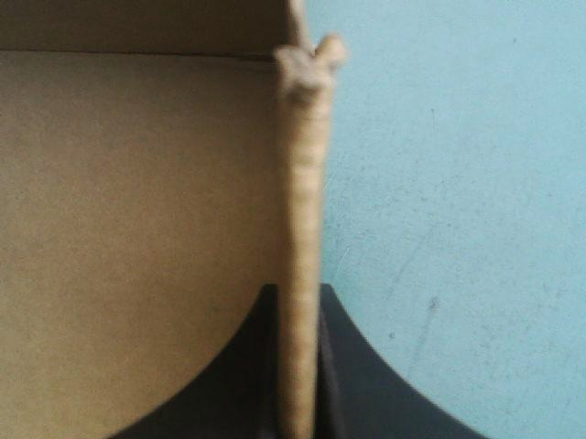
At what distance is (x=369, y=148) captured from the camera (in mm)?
346

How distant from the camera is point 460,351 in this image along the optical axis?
0.32 metres

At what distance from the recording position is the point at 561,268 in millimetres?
331

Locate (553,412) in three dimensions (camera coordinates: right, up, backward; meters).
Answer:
(0.182, -0.149, -0.316)

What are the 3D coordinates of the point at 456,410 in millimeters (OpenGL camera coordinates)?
(114, -148, -317)

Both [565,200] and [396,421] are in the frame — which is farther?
[565,200]

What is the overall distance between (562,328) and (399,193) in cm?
14.8

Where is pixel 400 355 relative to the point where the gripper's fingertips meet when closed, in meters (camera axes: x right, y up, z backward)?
(0.076, -0.080, -0.201)

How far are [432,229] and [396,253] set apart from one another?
0.107 ft

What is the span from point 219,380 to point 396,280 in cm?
27.1

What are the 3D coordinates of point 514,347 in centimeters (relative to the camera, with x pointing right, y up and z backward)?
(15.7, -10.6, -32.3)

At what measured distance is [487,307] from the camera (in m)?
0.33

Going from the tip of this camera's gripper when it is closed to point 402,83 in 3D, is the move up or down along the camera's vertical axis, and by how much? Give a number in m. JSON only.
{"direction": "up", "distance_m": 0.121}

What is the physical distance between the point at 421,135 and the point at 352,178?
0.06m

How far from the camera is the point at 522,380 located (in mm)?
320

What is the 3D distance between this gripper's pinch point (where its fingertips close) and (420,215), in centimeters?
23.6

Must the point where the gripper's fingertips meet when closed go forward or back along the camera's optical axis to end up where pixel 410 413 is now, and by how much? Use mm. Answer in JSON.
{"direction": "back", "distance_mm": 56}

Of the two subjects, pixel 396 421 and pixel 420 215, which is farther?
pixel 420 215

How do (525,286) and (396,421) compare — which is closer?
(396,421)

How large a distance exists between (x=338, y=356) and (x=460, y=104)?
309 mm

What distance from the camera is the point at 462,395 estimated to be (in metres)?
0.32

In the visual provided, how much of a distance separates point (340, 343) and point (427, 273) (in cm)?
25.9

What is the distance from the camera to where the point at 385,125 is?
0.35 m

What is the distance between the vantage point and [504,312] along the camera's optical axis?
0.33 m

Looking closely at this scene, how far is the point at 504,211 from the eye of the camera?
0.34 metres
